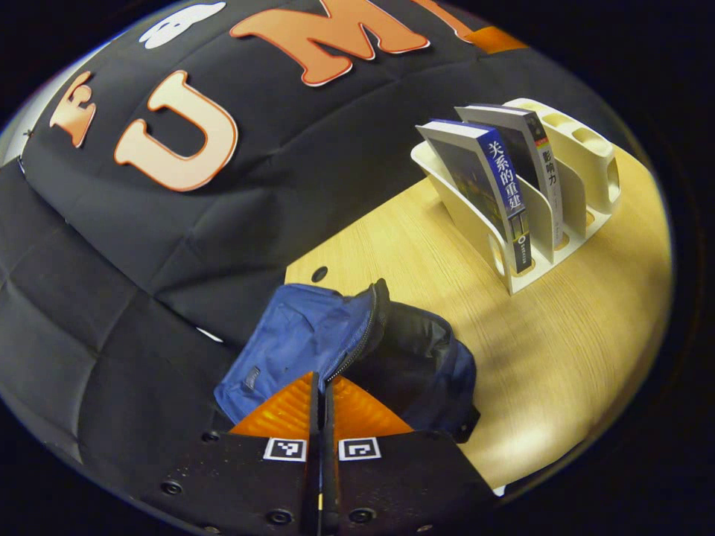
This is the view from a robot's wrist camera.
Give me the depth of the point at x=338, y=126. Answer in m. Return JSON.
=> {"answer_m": 0.444}
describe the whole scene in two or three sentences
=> A gripper with orange fingers is over a blue and black bag lying open at the edge of a light table. Farther back on the right, two books stand in an off-white rack with some empty slots. Black cloth covers the left side, with big orange and pale letter cutouts on it.
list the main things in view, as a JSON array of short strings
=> ["blue and black bag", "two books", "off-white book rack", "table", "black cloth", "large letter cutouts", "white ghost-like cutout", "gripper fingers"]
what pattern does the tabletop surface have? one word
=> woodgrain
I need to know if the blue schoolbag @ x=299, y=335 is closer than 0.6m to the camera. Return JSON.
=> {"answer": true}
